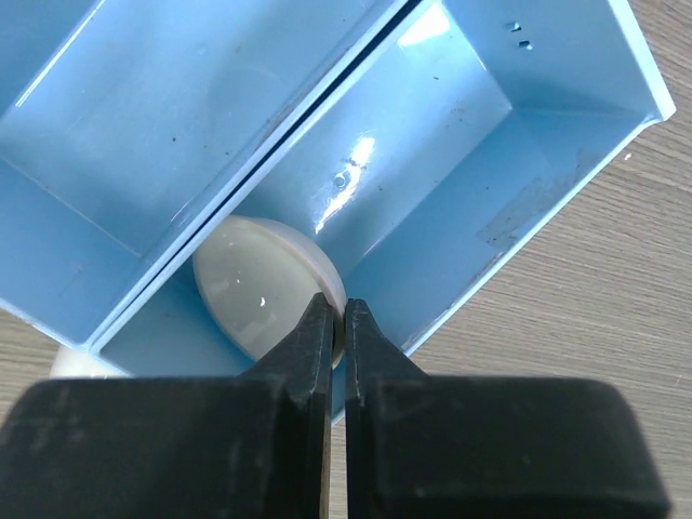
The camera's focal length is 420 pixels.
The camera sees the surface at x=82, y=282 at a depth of 5in.
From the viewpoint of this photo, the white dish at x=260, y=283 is 6in away.
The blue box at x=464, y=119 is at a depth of 7in.
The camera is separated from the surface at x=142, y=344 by 5in.
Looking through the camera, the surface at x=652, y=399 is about 11in away.
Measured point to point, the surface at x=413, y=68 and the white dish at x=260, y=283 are 4in apart.
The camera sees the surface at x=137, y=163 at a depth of 7in.
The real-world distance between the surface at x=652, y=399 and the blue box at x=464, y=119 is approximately 9in.
